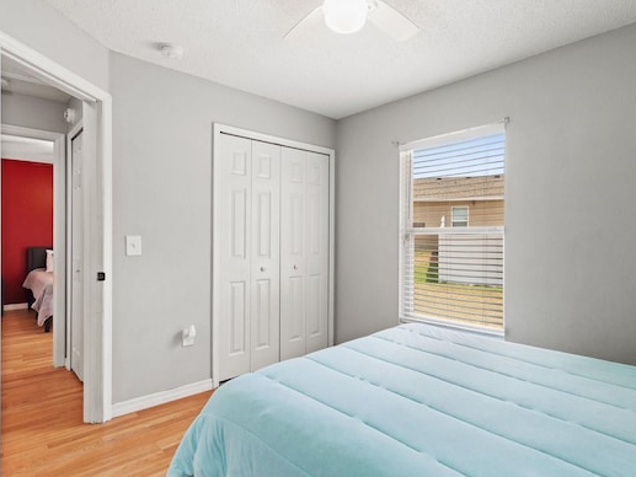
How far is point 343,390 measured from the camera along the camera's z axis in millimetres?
1551

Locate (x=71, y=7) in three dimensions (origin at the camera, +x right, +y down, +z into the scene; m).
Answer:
(-1.34, -1.26, 2.16)

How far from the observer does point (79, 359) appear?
346cm

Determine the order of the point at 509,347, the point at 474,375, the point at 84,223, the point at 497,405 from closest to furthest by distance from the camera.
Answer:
the point at 497,405, the point at 474,375, the point at 509,347, the point at 84,223

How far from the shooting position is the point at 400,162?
3477 millimetres

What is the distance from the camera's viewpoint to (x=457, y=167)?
10.2 ft

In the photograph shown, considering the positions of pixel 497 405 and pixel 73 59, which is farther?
pixel 73 59

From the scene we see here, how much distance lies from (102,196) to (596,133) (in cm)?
318

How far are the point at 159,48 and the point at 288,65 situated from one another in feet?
2.85

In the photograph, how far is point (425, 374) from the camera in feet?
5.62

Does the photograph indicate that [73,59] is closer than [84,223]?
Yes

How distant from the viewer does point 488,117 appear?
280cm

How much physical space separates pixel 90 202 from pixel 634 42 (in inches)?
141

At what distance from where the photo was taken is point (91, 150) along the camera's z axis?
2744 mm

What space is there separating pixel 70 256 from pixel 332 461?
3.44m

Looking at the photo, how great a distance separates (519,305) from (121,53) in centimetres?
326

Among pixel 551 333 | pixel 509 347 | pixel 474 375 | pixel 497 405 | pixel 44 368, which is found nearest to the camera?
pixel 497 405

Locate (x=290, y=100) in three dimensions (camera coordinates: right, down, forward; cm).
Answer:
(-24, -128, 356)

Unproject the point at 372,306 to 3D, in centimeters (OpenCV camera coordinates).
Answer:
(53, 66, 373)

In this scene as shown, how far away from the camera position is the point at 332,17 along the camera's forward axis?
152 cm

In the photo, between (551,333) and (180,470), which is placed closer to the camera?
(180,470)

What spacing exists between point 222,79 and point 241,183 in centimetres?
86

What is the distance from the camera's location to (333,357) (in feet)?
6.40
